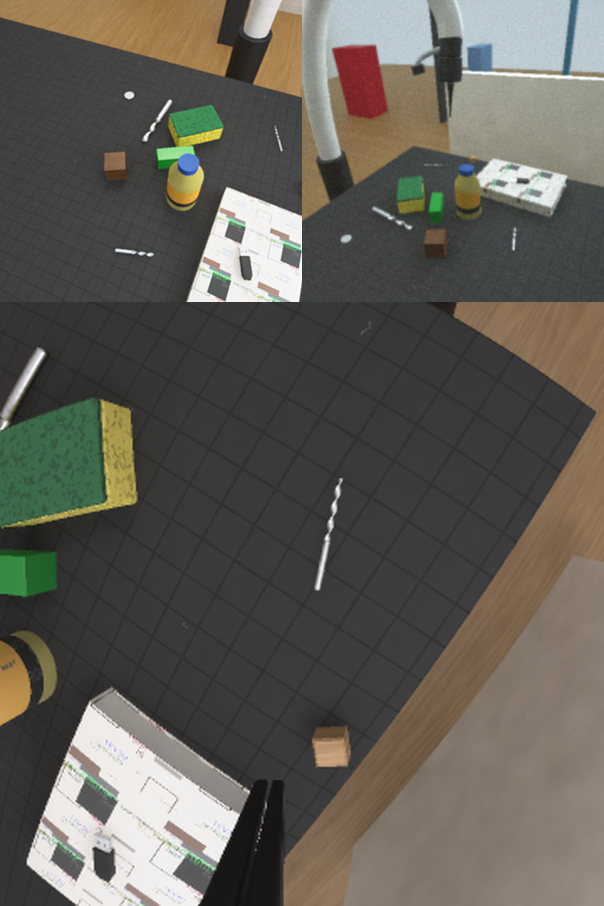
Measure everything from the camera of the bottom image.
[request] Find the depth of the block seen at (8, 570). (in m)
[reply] 0.271 metres
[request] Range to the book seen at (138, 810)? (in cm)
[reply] 28.8 centimetres
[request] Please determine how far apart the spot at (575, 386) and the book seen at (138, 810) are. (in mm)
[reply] 921 millimetres
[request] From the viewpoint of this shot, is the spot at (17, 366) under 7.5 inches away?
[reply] Nope
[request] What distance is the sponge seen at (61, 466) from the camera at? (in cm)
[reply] 24.3 centimetres
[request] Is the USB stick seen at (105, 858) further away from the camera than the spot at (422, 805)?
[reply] Nope
